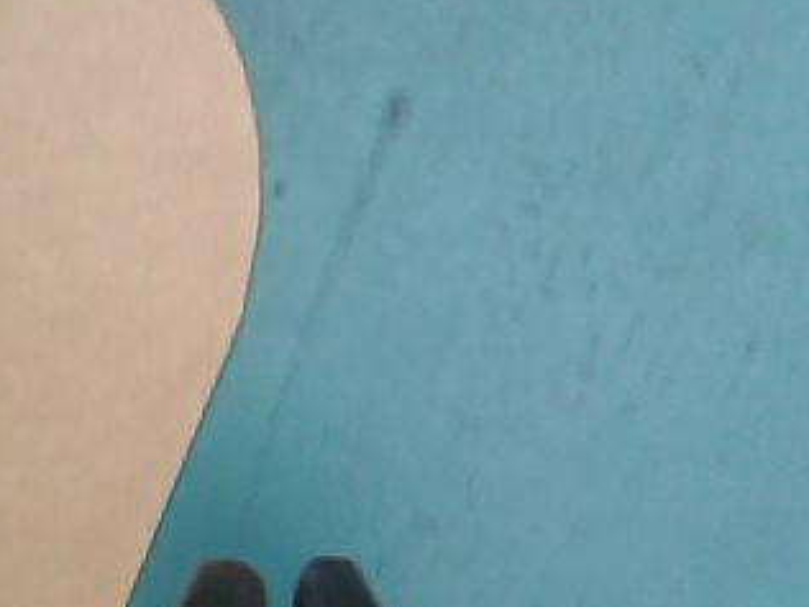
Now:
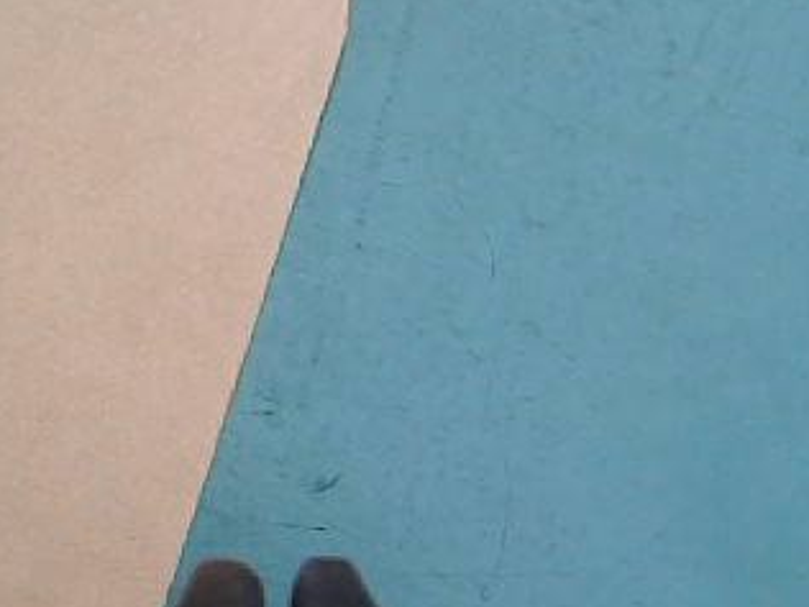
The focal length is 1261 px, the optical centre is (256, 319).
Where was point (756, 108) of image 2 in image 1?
[677, 420]
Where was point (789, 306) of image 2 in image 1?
out of view
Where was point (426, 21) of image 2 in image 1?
[335, 301]
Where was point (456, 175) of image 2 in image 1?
[350, 478]
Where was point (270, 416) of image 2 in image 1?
out of view
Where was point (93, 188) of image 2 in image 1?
out of view
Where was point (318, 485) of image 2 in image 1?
out of view
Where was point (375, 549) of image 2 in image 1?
out of view
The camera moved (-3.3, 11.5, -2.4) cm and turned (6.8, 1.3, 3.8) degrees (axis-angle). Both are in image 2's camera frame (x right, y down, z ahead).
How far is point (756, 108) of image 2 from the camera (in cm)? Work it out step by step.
In image 1: (677, 420)
Lens distortion: small
Corrected for the turn = (677, 420) rotated by (-6.8, -1.3, -3.8) degrees = (662, 544)
Parallax in y = 544 − 108 = 436 px
Pixels from centre = 544 − 319 = 225 px
Depth = (focal length × move down − pixels from centre × move ahead) ÷ parallax = (1261 × 11.5 − 225 × (-2.4)) ÷ 436 = (14501.5 − (-540)) ÷ 436 = 15041.5 ÷ 436 = 34.5 cm
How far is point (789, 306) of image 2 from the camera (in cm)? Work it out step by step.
In image 1: out of view, so can't triangulate
Estimated depth ≈ 33.1 cm
